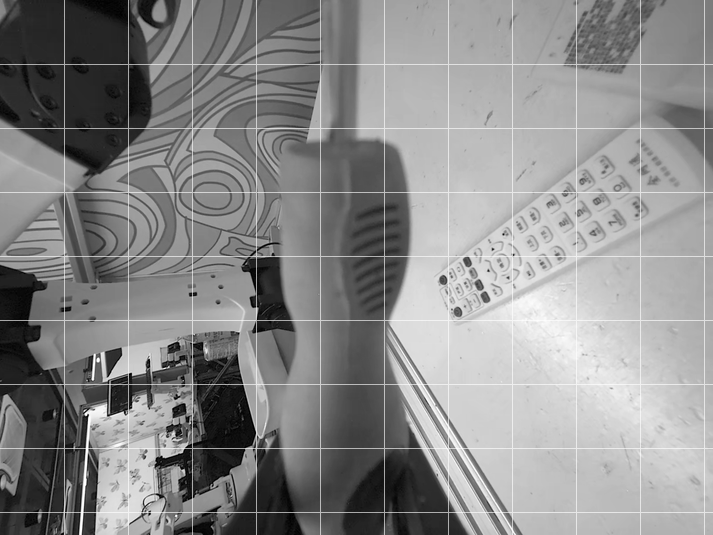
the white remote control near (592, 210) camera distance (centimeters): 18.5
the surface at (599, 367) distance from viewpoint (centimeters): 20.6
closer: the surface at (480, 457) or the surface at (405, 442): surface at (405, 442)
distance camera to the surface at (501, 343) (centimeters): 26.1
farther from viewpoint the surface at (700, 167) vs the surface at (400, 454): surface at (700, 167)
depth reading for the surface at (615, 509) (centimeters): 20.4
